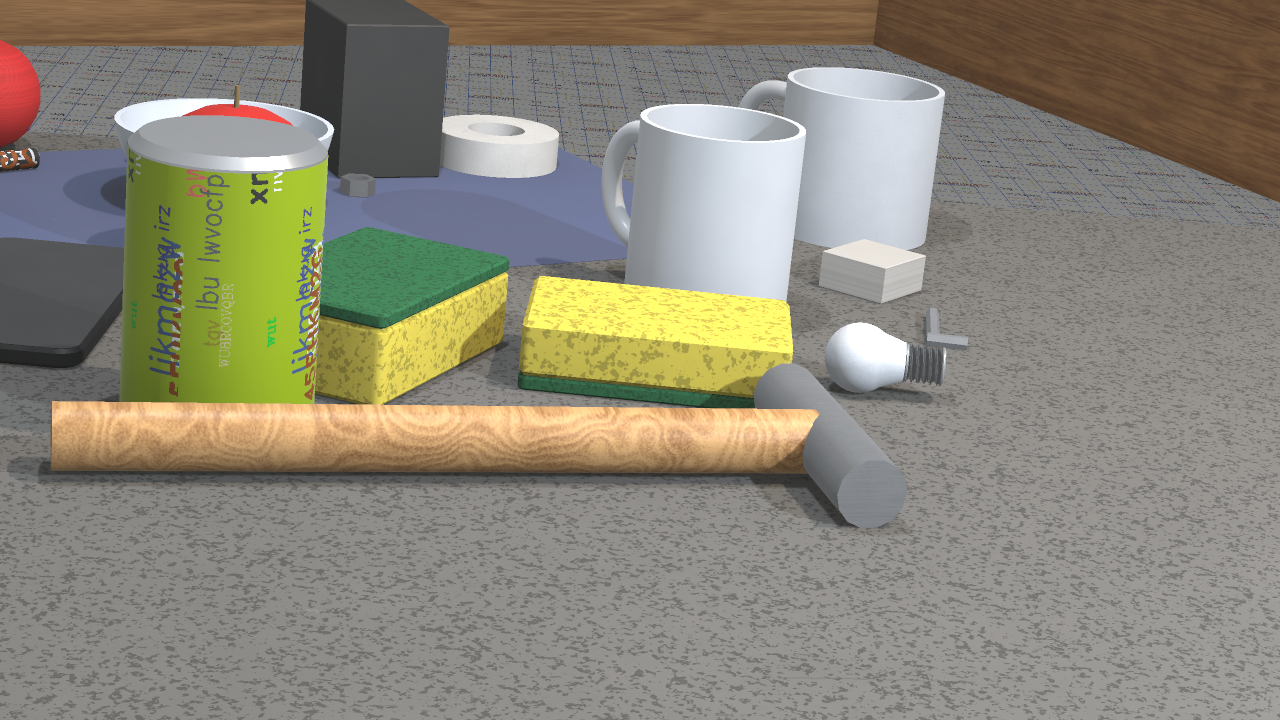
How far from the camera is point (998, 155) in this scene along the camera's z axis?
4.441 metres

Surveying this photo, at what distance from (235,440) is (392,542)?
76 mm

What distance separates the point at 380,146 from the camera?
52.00 inches

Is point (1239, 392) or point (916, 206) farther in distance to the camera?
point (916, 206)

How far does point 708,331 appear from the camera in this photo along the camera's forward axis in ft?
3.330

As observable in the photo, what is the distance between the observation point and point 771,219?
1.103 m

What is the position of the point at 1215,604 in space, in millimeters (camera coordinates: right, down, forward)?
(202, 86, 862)

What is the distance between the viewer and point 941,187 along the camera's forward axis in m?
4.156

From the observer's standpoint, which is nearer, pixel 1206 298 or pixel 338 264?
pixel 338 264

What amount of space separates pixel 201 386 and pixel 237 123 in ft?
0.343

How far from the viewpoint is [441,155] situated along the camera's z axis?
136.4 centimetres

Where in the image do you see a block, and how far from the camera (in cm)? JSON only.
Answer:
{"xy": [872, 271], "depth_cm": 118.4}

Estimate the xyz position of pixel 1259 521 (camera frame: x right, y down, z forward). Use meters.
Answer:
(0.238, 0.062, 0.946)

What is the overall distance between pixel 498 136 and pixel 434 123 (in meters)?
0.048

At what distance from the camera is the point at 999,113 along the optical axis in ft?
15.775

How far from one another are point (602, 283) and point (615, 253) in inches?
6.31

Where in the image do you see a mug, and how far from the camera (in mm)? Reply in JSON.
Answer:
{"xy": [707, 199], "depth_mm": 1091}

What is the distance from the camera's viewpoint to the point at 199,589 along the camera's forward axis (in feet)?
2.599

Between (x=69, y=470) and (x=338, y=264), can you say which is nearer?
(x=69, y=470)
